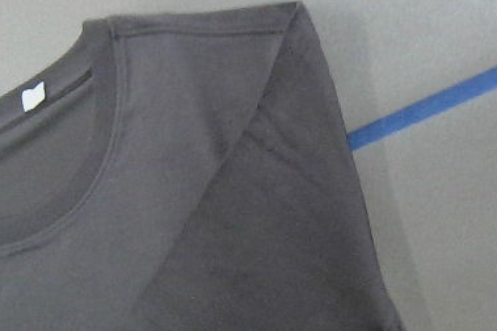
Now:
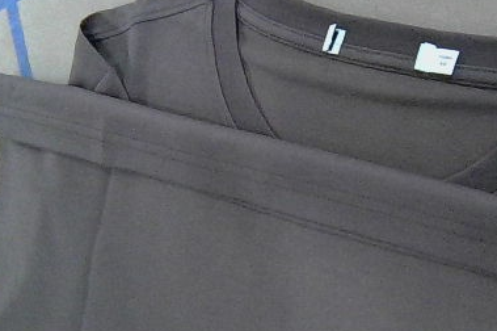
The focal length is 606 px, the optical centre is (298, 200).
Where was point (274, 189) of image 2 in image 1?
out of view
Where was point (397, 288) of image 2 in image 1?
out of view
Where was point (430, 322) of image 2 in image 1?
out of view
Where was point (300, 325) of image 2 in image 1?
out of view
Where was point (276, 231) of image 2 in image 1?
out of view
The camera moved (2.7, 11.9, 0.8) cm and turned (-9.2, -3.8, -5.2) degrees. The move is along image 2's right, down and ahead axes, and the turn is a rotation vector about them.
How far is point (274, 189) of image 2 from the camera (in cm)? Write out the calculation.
Match in image 1: out of view, so can't triangulate
Depth by eye ≈ 32.8 cm
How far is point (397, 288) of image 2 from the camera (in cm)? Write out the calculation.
Match in image 1: out of view, so can't triangulate
Depth by eye ≈ 30.4 cm
